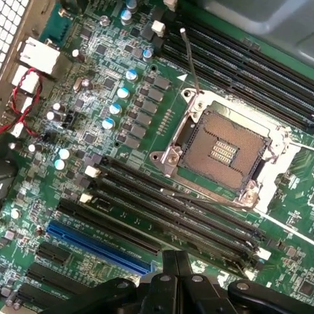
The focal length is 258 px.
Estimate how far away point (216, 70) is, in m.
0.20
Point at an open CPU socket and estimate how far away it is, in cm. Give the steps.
Location: (223, 147)
Edge pixels: (179, 126), (277, 176)
Span in the image = √((277 − 179)² + (176 − 126)²) = 110 px
Real span ≈ 8.7 cm
Depth = focal length × real span ÷ span in the image = 258 × 8.7 ÷ 110 = 20.4 cm
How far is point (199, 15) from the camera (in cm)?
19.9
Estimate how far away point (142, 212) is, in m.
0.21
